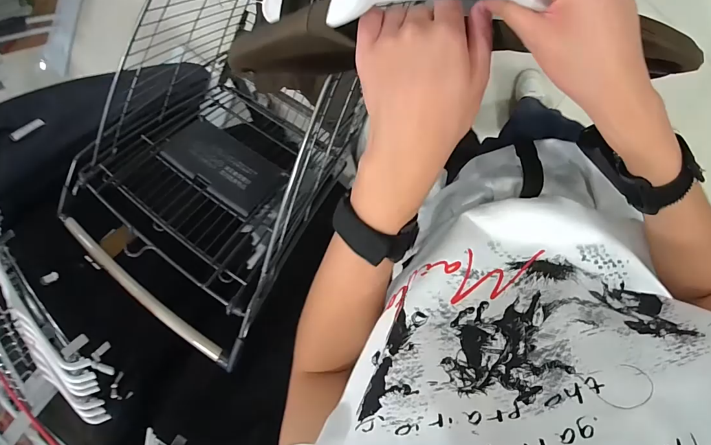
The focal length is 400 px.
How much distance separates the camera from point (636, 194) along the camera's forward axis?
223 mm

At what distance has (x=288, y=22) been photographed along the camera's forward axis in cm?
27.3

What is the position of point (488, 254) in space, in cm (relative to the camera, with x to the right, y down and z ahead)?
(10.3, 2.6, 29.8)

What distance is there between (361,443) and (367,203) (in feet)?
0.506

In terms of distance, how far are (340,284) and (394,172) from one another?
0.106 metres

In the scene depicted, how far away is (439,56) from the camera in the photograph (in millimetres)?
225

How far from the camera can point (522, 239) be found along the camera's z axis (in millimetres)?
298

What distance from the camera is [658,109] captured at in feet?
0.617

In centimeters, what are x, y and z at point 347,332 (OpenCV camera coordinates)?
(-0.9, 8.9, 31.7)

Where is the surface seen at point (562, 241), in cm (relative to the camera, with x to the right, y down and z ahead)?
(16.3, 1.7, 28.4)

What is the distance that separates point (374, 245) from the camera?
0.275 m

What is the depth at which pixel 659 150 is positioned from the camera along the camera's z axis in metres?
0.191

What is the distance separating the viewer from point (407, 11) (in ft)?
0.837

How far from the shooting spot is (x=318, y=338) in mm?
334

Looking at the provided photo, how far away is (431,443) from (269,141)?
83.5cm
